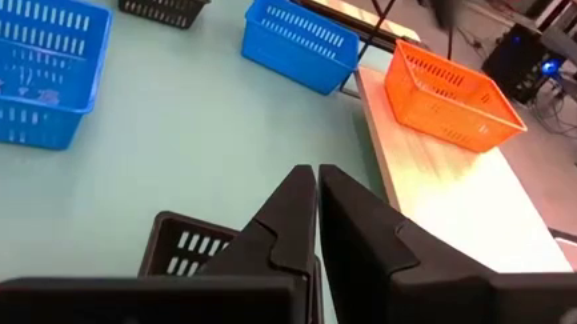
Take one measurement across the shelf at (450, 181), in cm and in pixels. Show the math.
Physical span ~ 22.9 cm
Opposite edges: (368, 126), (565, 259)
Apparent span = sqrt((565 - 368)**2 + (259 - 126)**2) = 238 px
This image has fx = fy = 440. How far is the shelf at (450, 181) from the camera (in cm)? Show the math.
Depth = focal length * physical span / apparent span = 440 * 22.9 / 238 = 42.3 cm
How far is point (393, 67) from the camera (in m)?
0.519
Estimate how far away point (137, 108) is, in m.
0.400
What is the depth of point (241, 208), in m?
0.362
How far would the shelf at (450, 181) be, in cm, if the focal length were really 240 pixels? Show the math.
Depth = focal length * physical span / apparent span = 240 * 22.9 / 238 = 23.1 cm
